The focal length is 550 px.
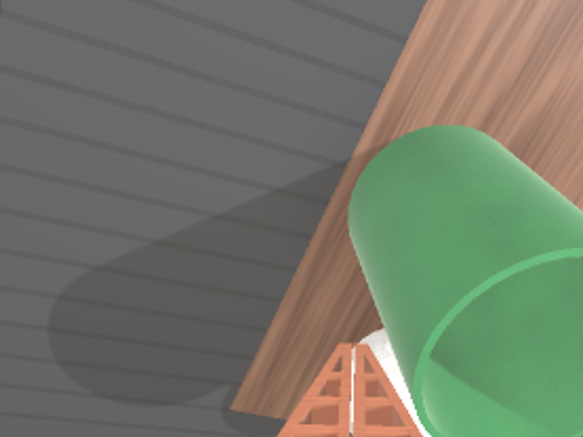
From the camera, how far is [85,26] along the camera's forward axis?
0.713 feet

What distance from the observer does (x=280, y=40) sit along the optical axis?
224 mm

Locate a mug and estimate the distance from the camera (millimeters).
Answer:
(529, 326), 226 millimeters

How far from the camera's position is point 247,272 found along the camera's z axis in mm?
270

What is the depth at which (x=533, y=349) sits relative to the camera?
0.217 metres

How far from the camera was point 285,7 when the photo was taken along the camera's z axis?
0.218m

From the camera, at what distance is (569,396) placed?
19.1cm

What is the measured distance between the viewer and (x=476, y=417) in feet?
0.640

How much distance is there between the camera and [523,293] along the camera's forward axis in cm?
24.0
